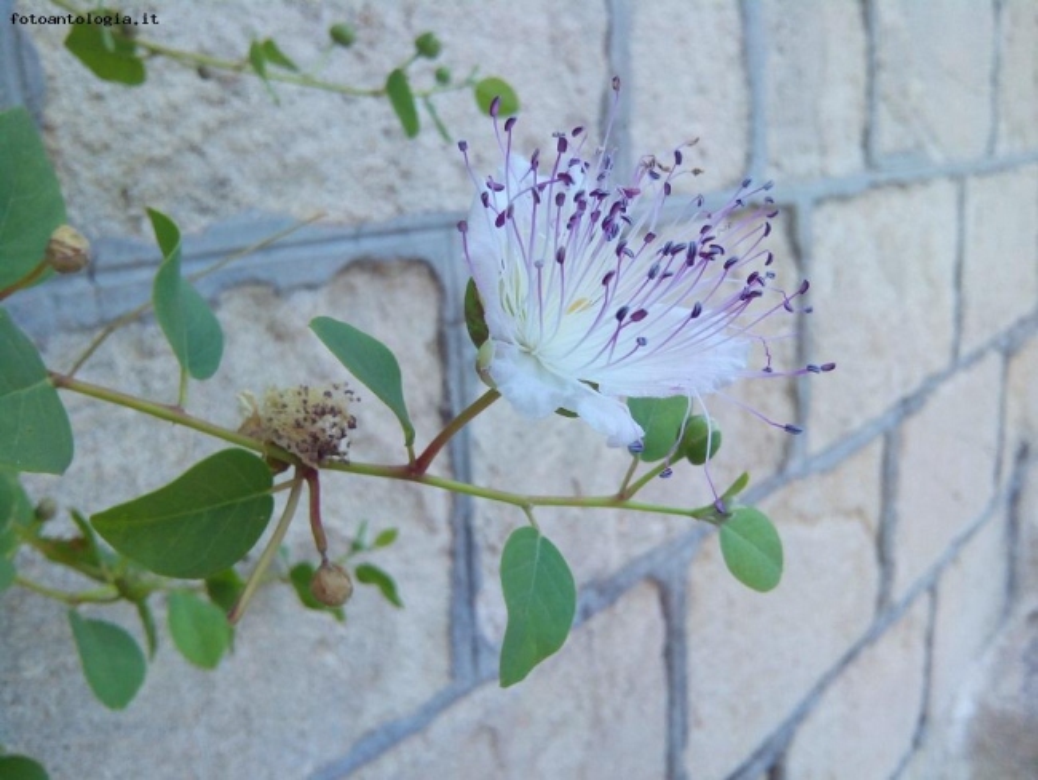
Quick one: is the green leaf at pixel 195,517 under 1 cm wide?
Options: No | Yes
No
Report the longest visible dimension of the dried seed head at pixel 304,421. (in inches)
0.9 in
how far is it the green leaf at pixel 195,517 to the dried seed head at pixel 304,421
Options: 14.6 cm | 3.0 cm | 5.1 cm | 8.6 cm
3.0 cm
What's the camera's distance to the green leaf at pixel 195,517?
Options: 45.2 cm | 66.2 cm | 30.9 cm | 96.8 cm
30.9 cm
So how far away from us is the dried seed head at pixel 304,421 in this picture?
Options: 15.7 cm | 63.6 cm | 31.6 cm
31.6 cm
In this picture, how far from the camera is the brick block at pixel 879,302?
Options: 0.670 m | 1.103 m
0.670 m
